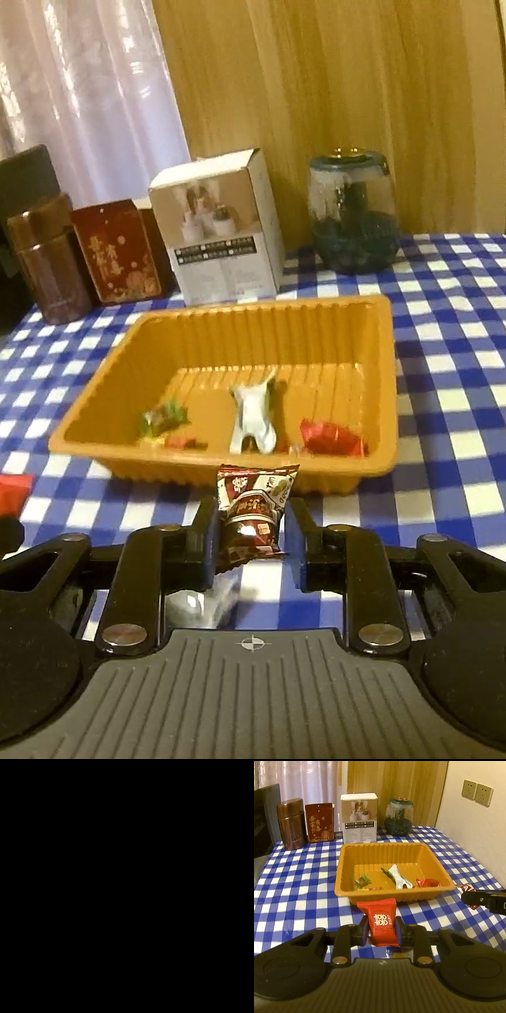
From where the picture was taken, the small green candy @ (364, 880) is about 38 centimetres away.
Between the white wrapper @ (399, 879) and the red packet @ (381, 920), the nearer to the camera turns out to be the red packet.
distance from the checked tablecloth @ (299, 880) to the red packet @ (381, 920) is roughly 34 centimetres
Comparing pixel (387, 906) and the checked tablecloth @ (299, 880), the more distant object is the checked tablecloth @ (299, 880).
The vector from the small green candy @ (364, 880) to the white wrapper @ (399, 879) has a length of 9 centimetres.
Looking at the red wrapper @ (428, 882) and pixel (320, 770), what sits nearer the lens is the red wrapper @ (428, 882).
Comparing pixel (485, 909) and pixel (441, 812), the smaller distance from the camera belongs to pixel (485, 909).
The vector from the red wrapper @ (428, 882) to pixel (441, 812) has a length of 58 centimetres.
